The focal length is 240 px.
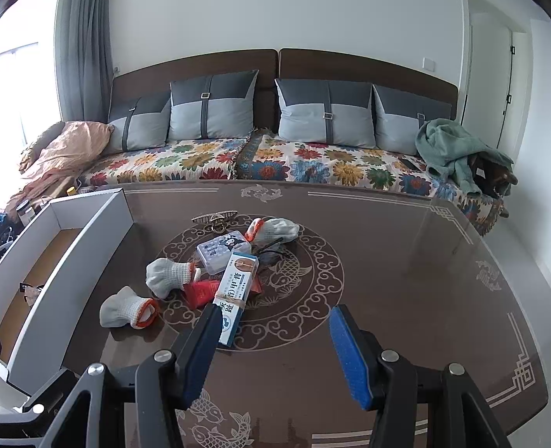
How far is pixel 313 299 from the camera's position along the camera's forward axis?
37.6cm

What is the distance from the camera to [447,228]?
1.819 feet

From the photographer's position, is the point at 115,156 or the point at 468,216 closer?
the point at 468,216

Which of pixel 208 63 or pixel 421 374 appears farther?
pixel 208 63

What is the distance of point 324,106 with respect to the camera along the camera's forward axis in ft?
4.019

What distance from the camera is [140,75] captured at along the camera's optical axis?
131.7 centimetres

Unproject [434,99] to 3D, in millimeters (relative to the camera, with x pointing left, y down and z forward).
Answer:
(-1074, -885, 1211)

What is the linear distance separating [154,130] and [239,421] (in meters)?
1.575

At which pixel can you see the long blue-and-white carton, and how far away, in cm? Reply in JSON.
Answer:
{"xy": [237, 298], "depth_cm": 32.8}

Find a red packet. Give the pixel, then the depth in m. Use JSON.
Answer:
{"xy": [202, 291], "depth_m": 0.356}

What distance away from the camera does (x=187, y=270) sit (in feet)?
1.226

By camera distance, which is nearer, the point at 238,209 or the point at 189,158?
the point at 238,209

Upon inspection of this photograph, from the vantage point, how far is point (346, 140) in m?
1.257

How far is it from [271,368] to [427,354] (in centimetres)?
24.7

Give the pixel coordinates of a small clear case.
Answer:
[224, 253]

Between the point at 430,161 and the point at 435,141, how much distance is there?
0.425 ft

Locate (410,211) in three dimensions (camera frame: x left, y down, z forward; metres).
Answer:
(-0.390, -0.045, 0.613)

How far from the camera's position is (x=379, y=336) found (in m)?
0.314

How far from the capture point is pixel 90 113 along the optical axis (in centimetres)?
131.8

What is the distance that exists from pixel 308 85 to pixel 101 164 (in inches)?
53.89
